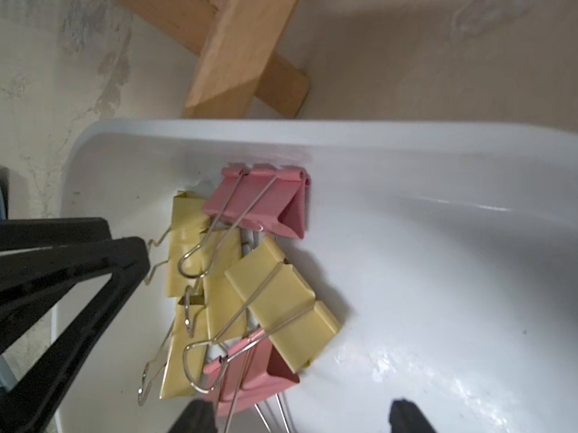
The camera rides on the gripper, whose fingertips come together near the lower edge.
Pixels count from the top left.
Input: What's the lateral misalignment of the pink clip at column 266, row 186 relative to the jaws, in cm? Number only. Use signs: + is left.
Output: +1.7
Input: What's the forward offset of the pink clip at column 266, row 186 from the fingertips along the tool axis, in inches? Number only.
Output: 3.9
